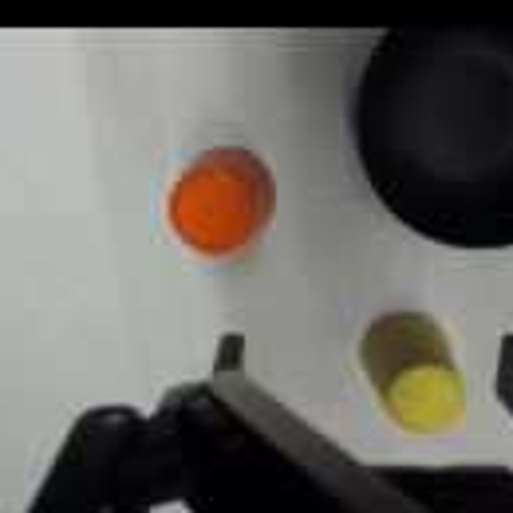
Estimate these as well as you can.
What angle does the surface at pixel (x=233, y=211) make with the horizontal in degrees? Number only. 4
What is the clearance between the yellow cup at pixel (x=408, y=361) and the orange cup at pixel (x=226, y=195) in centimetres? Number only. 12.8
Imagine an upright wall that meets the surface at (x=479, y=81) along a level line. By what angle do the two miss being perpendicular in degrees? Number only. 0
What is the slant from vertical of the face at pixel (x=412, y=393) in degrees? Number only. 89
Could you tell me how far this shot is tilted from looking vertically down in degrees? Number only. 15
